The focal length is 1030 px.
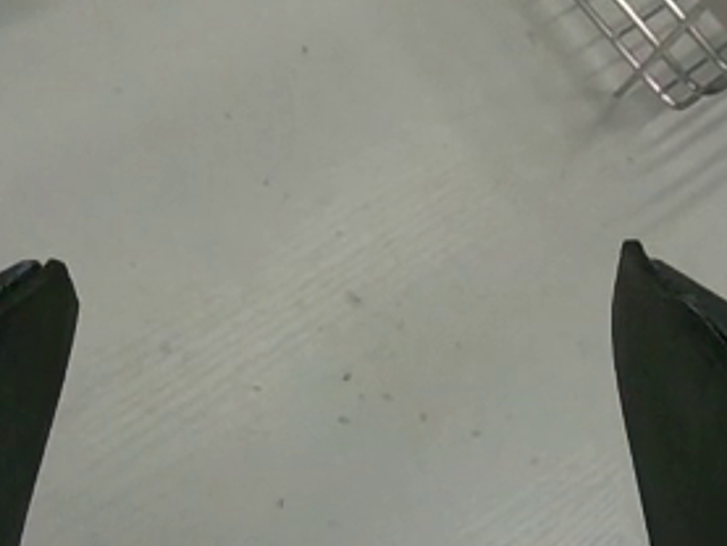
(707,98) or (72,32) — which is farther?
(707,98)

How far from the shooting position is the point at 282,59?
16.23 inches

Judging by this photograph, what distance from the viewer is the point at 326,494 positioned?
0.370 metres

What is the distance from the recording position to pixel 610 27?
0.448m

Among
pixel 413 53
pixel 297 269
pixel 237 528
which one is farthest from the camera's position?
pixel 413 53

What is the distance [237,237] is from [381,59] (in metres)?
0.099

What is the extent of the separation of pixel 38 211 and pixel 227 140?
75 mm

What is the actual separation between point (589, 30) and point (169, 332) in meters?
0.225

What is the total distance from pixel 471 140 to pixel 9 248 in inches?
7.25

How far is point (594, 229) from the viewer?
419 mm

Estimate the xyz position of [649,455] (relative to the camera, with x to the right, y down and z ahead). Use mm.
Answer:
(36, 23, 131)

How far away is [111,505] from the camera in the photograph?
0.355 m

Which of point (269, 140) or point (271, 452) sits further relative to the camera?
point (269, 140)

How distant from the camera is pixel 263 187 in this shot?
15.59 inches

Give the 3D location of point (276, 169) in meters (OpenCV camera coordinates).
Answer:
(-0.034, -0.041, 0.399)

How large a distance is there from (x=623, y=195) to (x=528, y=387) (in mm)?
94

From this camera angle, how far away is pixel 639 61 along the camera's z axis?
1.454ft

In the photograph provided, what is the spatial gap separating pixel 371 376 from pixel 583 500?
9.1 cm

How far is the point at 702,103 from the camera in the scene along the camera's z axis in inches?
17.61

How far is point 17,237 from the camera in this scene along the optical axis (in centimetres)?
37.2

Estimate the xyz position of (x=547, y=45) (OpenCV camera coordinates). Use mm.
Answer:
(80, -99, 439)

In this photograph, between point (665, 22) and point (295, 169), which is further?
point (665, 22)

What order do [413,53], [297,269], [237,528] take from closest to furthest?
[237,528] < [297,269] < [413,53]
